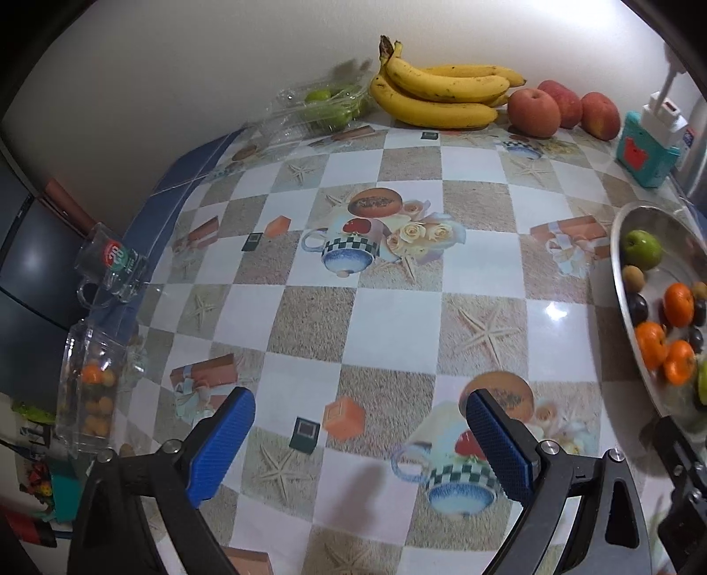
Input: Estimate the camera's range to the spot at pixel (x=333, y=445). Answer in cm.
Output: Roughly 17.0 centimetres.
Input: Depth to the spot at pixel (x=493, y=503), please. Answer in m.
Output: Depth: 0.127 metres.
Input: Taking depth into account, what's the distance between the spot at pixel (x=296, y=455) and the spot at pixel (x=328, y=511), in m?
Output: Estimated: 0.048 metres.
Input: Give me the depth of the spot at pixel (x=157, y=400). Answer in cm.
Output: Roughly 22.4 centimetres from the viewpoint.
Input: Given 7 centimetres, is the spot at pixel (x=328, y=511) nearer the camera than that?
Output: No
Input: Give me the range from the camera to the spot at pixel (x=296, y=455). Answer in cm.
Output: Depth: 17.2 centimetres.
